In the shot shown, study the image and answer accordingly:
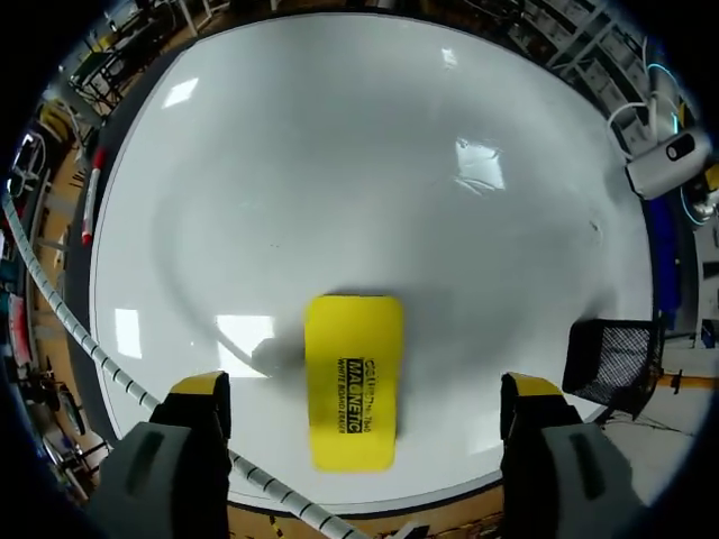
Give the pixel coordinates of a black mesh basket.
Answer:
[612,359]

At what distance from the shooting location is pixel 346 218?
0.147 m

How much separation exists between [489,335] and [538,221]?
111mm

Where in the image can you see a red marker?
(91, 201)

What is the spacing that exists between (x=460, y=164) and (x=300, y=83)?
0.158 metres

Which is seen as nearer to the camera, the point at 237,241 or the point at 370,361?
the point at 370,361

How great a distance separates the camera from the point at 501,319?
15.1cm

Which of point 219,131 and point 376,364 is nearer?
point 376,364

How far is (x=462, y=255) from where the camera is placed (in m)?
0.152

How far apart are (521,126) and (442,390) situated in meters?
0.267

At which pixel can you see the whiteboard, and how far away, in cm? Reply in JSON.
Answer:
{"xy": [338, 168], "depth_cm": 14.9}

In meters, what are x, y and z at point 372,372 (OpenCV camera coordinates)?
(0.004, 0.050, 0.115)

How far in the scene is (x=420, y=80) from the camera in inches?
6.59

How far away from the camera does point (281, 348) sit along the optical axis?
0.444 ft

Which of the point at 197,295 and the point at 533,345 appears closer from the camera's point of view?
the point at 197,295

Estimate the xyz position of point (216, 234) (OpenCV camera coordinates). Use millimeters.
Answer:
(-102, -28, 137)

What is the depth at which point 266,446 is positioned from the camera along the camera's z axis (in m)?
0.126

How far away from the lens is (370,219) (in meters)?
0.148

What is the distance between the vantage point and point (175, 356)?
0.125 meters

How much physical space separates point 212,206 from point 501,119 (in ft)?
0.891
